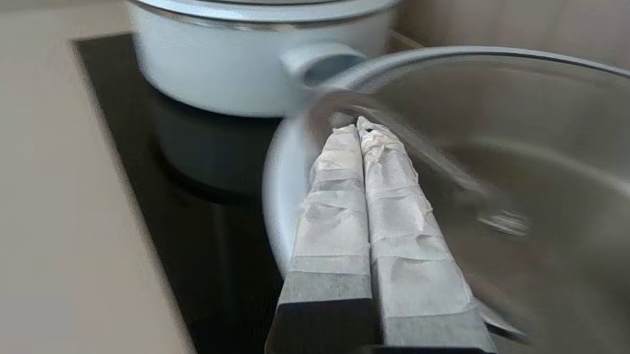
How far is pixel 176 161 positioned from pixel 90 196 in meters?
0.079

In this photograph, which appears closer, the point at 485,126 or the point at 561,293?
the point at 561,293

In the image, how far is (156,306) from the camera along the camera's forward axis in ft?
0.924

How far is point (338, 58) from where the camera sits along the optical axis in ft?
1.294

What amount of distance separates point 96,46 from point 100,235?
396 millimetres

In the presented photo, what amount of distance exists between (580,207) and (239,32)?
33.9 centimetres

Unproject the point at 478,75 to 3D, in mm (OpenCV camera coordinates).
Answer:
(141, -87, 350)

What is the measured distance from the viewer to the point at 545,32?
448 mm

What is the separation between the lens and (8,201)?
14.05 inches

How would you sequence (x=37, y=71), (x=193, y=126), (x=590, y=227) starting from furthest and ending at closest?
1. (x=37, y=71)
2. (x=193, y=126)
3. (x=590, y=227)

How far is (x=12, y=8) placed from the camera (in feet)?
2.294

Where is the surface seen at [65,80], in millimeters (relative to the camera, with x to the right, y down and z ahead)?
(-313, -122, 527)

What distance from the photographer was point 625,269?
30.4 cm

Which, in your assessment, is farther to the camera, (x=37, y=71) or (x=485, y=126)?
(x=37, y=71)

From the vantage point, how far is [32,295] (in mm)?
288

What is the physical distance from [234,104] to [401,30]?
0.339 metres

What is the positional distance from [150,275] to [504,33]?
1.535 feet

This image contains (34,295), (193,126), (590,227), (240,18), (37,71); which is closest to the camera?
(34,295)

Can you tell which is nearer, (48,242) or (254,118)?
(48,242)

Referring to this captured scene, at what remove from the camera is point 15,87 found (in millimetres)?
511

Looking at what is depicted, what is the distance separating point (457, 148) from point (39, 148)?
402mm

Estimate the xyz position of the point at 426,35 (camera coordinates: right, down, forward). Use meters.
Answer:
(0.167, -0.211, 0.608)

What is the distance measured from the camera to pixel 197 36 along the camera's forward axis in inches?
15.91
